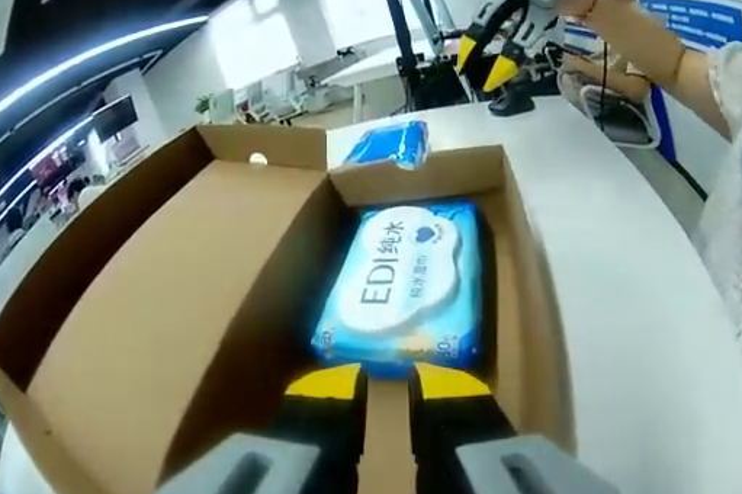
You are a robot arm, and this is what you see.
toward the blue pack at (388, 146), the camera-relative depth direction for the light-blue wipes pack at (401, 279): farther
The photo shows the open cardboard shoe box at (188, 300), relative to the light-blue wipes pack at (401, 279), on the left.
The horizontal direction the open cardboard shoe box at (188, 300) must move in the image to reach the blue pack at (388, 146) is right.
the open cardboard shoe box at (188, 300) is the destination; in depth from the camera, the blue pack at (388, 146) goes closer
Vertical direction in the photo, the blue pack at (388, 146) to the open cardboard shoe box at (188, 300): down.
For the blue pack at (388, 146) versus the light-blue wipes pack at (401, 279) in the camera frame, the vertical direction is up.
